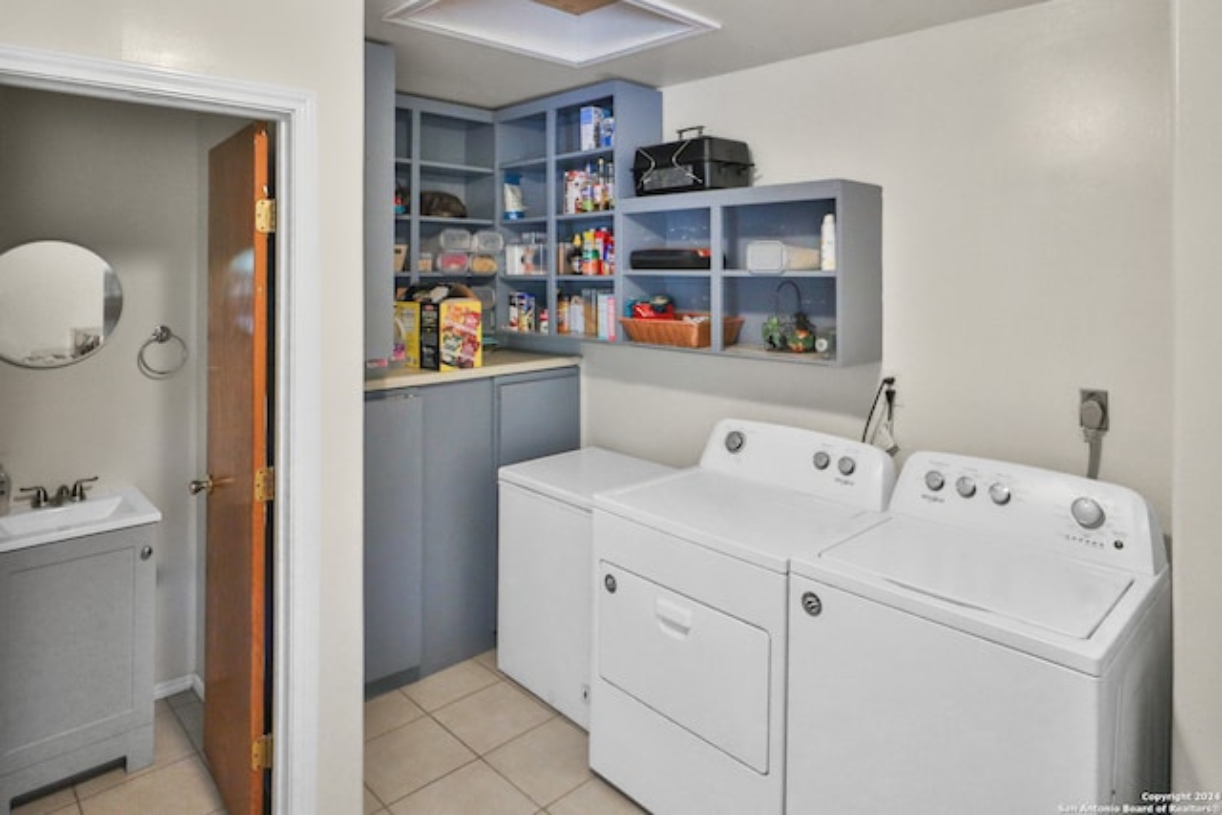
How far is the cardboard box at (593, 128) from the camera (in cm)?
314.1
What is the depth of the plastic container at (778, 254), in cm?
259.2
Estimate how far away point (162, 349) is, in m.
2.805
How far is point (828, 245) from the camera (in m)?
2.473
